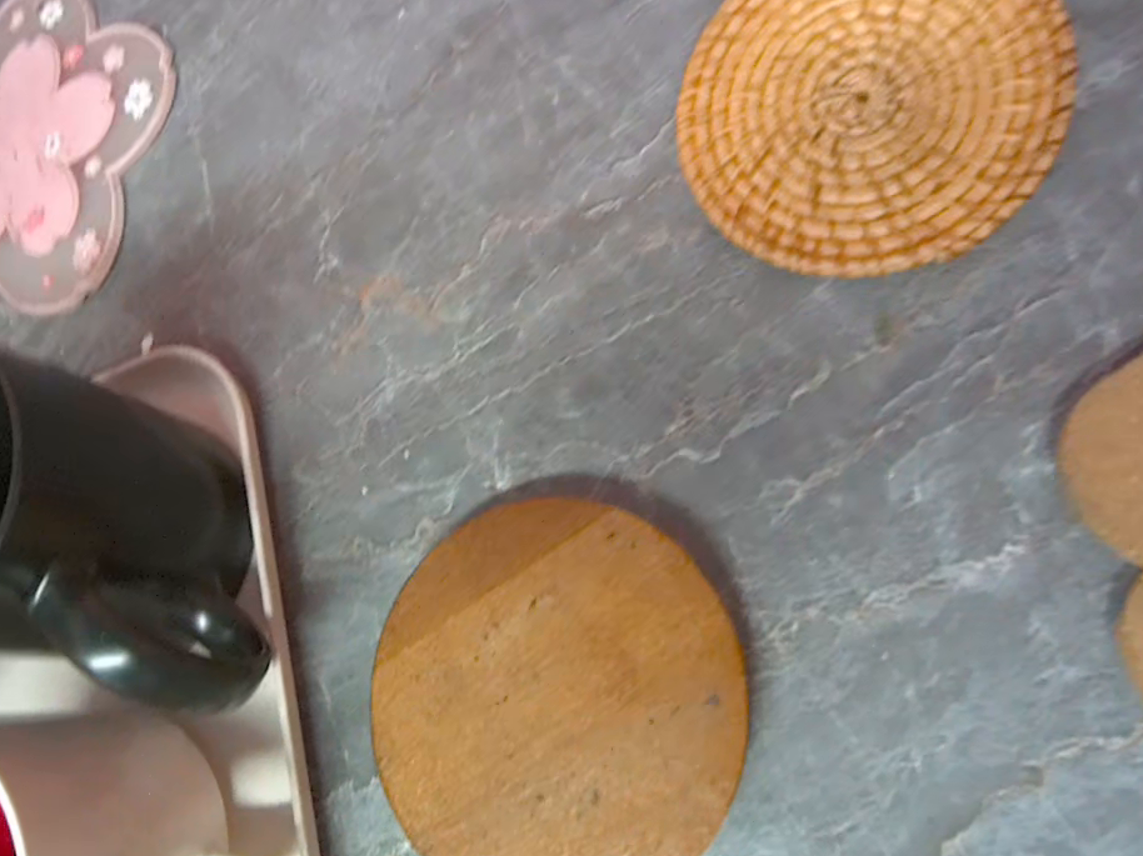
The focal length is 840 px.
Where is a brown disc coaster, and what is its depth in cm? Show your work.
Position in the image: (557, 689)
Opposite edges: (373, 711), (747, 711)
Size in the image = 747 - 373 = 374 px
Physical size ≈ 10.8 cm
Depth = focal length * physical size / size in the image = 840 * 10.8 / 374 = 24.3 cm
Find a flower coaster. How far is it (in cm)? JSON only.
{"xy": [23, 133], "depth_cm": 36.2}
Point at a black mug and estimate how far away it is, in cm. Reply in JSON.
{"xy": [6, 512], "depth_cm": 19.8}
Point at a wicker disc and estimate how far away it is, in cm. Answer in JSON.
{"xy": [882, 75], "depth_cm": 24.6}
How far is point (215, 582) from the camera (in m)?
0.263
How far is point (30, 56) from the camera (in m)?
0.369
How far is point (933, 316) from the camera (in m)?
0.234
